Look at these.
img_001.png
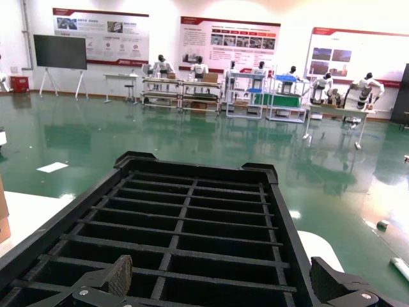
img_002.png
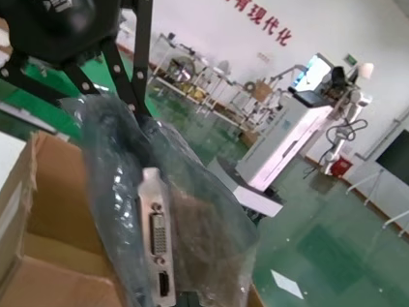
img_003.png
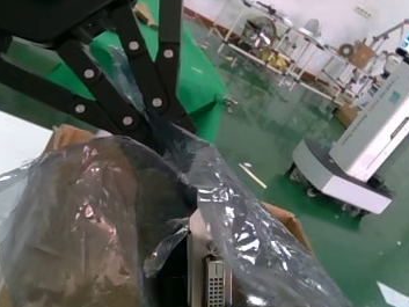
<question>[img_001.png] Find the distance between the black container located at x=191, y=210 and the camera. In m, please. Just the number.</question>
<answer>0.44</answer>
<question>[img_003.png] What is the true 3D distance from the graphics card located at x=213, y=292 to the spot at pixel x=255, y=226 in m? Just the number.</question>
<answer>0.03</answer>
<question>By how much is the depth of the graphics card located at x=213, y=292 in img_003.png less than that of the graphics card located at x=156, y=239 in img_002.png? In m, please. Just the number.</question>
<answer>0.03</answer>
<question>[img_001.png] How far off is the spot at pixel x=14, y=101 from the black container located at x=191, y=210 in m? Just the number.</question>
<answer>6.75</answer>
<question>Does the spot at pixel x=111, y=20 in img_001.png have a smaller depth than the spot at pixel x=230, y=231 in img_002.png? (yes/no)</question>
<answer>No.</answer>
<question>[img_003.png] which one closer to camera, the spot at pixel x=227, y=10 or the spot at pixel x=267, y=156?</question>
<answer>spot at pixel x=267, y=156</answer>
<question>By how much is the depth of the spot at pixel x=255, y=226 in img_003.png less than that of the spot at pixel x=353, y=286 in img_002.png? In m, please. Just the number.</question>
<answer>3.39</answer>
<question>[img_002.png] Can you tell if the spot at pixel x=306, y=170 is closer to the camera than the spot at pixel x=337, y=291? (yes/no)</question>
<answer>No.</answer>
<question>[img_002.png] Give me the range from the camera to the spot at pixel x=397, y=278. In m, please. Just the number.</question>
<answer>4.54</answer>
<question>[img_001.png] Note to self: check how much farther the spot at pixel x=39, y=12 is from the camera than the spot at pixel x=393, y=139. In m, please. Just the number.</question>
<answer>0.91</answer>
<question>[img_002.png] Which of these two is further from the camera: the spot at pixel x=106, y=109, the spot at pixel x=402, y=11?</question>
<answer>spot at pixel x=402, y=11</answer>
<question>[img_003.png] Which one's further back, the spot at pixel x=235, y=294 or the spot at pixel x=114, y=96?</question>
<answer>spot at pixel x=114, y=96</answer>
